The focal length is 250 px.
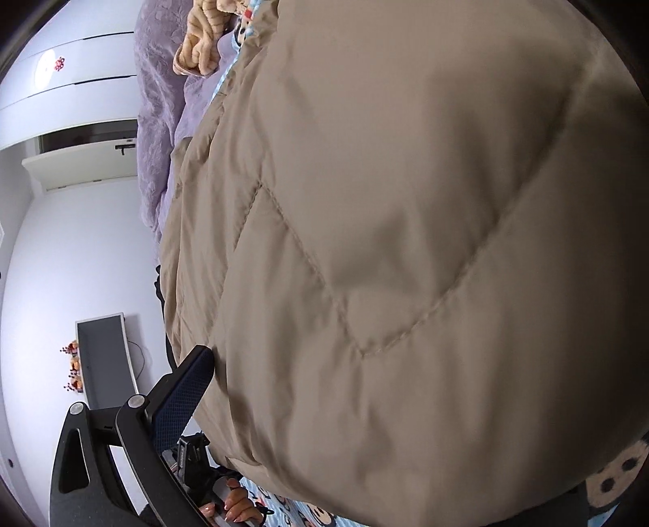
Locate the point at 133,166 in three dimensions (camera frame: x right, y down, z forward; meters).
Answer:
(-1.937, -1.168, 1.904)

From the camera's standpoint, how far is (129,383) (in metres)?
1.174

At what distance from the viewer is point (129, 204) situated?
1933 millimetres

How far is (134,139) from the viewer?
1490 millimetres

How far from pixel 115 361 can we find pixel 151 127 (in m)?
1.482

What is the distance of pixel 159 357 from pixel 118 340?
33.5 centimetres

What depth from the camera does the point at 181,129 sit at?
1.450 ft

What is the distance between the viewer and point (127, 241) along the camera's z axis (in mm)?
1755

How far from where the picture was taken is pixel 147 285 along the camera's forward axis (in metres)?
1.670

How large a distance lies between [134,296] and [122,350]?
472 mm

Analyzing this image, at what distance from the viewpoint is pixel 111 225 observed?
1715mm

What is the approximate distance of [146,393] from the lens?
1263 millimetres

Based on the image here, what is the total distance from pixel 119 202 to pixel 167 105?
2134 mm

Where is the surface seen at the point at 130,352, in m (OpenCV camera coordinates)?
(-1.329, 0.539, 1.339)

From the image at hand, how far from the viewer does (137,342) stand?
55.49 inches

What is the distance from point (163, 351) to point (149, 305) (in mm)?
392

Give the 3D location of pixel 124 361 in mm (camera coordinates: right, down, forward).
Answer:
(-1298, 574, 1230)
